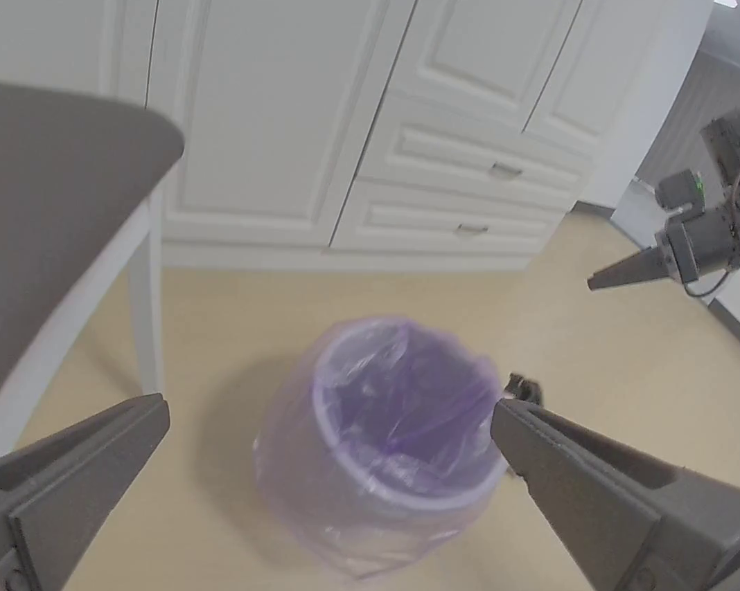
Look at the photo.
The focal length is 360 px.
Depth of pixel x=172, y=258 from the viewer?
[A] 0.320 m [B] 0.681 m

[B] 0.681 m

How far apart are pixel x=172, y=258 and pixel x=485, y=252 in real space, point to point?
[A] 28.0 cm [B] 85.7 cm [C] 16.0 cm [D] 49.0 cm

[B] 85.7 cm

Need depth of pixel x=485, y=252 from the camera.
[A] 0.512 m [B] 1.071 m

[B] 1.071 m

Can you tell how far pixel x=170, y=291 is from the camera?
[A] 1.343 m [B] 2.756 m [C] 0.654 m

[C] 0.654 m

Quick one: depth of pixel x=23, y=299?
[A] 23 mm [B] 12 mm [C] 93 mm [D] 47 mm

[C] 93 mm

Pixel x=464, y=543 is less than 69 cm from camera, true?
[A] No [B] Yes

[B] Yes

